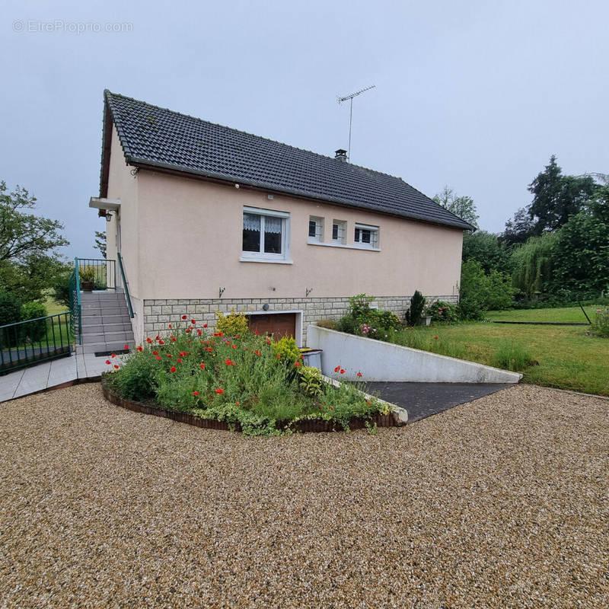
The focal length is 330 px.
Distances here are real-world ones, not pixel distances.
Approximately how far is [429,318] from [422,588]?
11.4m

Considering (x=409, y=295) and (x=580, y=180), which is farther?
(x=580, y=180)

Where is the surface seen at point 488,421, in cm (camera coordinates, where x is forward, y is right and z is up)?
(431, 237, -150)

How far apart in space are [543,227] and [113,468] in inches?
1787

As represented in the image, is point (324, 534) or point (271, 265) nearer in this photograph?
point (324, 534)

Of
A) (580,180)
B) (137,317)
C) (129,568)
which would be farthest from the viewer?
(580,180)

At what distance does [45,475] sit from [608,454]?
559 centimetres

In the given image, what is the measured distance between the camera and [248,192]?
8.69 m

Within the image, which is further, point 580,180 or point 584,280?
point 580,180

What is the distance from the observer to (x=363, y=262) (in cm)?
1109

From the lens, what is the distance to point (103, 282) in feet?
55.6

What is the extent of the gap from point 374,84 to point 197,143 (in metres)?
9.47

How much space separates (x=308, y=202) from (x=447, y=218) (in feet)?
22.2

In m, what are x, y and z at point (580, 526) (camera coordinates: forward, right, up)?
(2.44, 2.01, -1.62)

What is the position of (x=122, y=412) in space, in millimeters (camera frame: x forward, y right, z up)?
(4742, -2582, -1536)

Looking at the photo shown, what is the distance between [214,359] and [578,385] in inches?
232

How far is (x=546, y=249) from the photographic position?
22.6 m

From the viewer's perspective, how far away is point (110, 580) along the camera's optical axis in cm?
199

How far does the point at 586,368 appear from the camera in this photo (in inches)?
229

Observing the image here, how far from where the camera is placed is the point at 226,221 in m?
8.38

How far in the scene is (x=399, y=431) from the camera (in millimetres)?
4109

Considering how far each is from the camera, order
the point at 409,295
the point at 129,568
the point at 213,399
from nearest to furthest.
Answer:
the point at 129,568 → the point at 213,399 → the point at 409,295

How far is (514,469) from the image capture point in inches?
126
